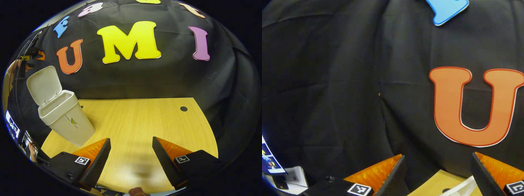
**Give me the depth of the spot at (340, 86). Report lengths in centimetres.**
60.5 centimeters.

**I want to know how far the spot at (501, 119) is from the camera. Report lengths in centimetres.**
28.0 centimeters.

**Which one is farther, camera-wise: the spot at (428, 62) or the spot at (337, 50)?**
The spot at (337, 50).

